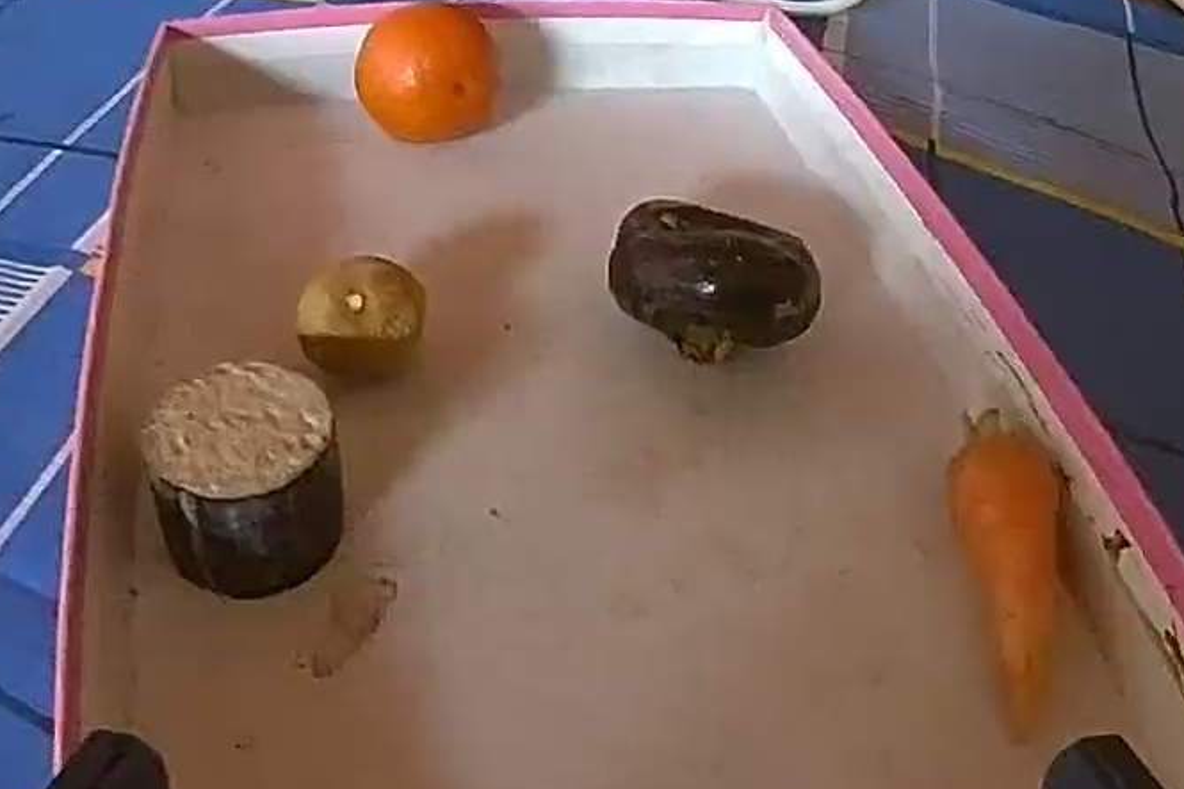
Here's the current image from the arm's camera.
Prompt: Suppose the orange near (x=428, y=72) and the dark cut stump were shifted, keeping their distances from the camera, so it looked straight through both. Which would be at the back, the dark cut stump or the orange near (x=428, y=72)?
Response: the orange

Prompt: If the robot kept only the left half of the image, would the carrot still be visible?
Response: no

Prompt: Would a gripper moving from the dark round fruit near (x=711, y=275) to the small yellow-green fruit near (x=360, y=314) need to go rightward in the frame?
Response: no

Prompt: If this photo were rotated 180 degrees, which side of the orange near (x=428, y=72) would the dark cut stump be on: left or right?
Response: right

Prompt: If the carrot's image x-coordinate (increasing rightward) were mistakenly reported using the small yellow-green fruit near (x=360, y=314)'s, would the value be too small or too large?
Response: too small

Prompt: A curtain drawn sideways across the camera's view hides the dark cut stump sooner than the dark round fruit near (x=711, y=275). Was it drawn from the right or left?
Response: left

